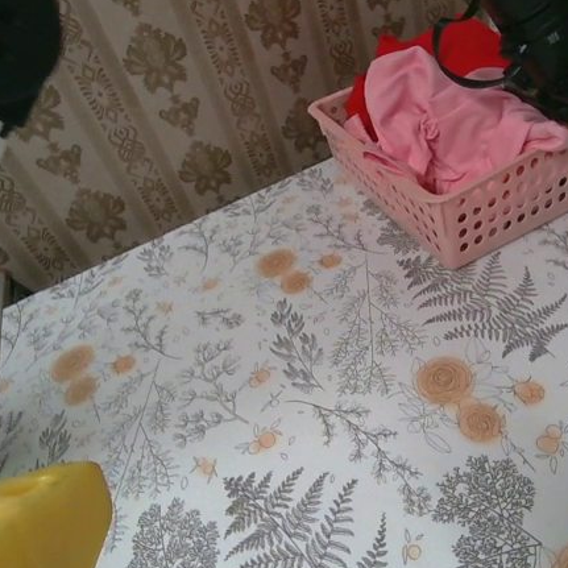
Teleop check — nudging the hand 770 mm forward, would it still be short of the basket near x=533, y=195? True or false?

false

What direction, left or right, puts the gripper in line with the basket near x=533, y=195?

right

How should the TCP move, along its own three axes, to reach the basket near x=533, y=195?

right: 147 mm, down: 40 mm and forward: 349 mm

